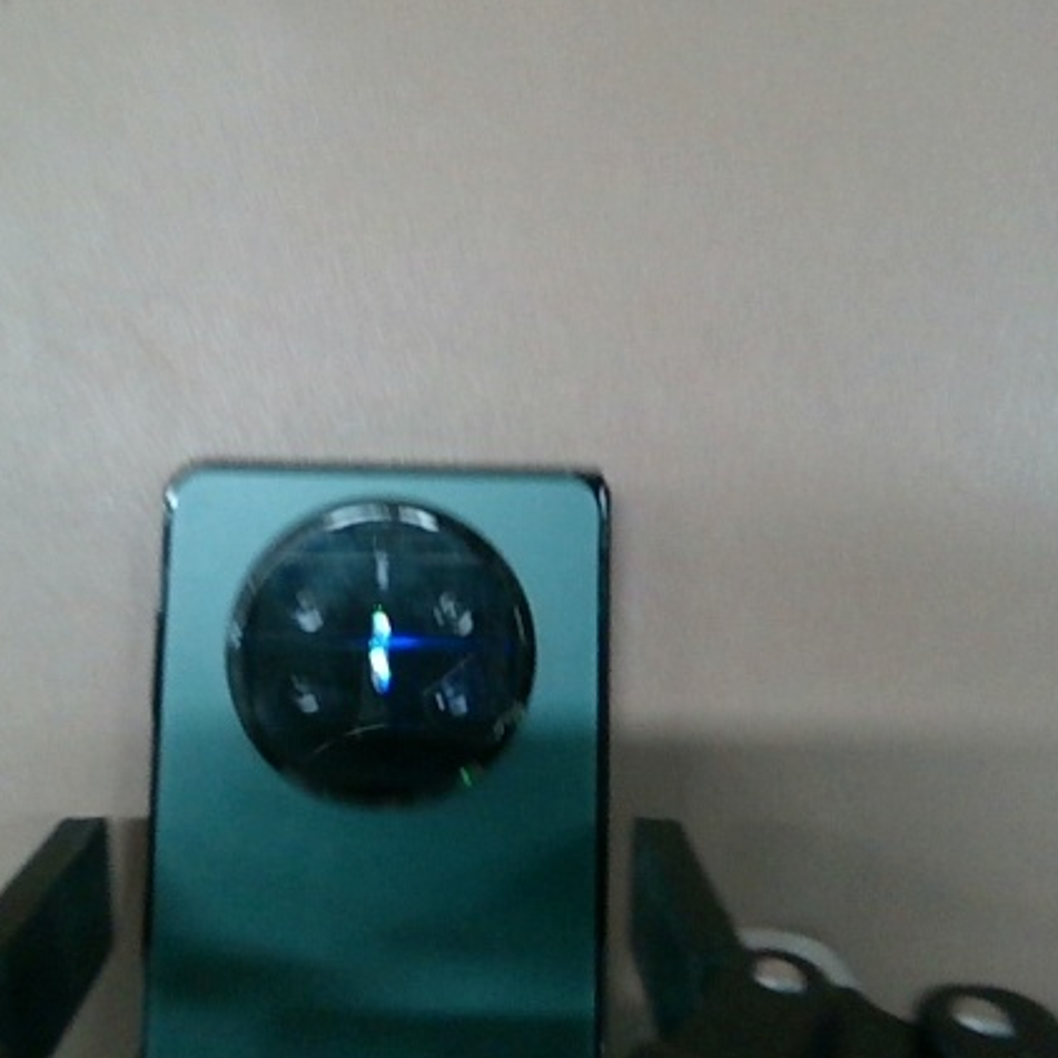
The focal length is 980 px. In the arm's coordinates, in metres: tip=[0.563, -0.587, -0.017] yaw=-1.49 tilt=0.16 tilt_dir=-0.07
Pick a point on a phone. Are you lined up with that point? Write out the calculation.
Phone: at (377, 871)
Spot straight below the gripper: (370, 849)
Error right in the picture ~ 0.003 m
Error up in the picture ~ 0.007 m (measured parallel to the ground, though from here the point appears below the landing spot)
Picture right, in the arm's axes = (cos(yaw), sin(yaw)) = (cos(-1.49), sin(-1.49)) = (0.081, -0.997)
Picture up, in the arm's axes = (-sin(yaw), cos(yaw)) = (0.997, 0.081)
Move = error right * picture right + error up * picture up = 0.003 * (0.081, -0.997) + 0.007 * (0.997, 0.081) = (0.007, -0.002) m
Target = tip + move = (0.563, -0.587) + (0.007, -0.002) = (0.570, -0.589) m
Length of the move = sqrt(0.007**2 + (-0.002)**2) = 0.007 m
Lined up (within 0.02 m)? 0.007 < 0.02, so yes
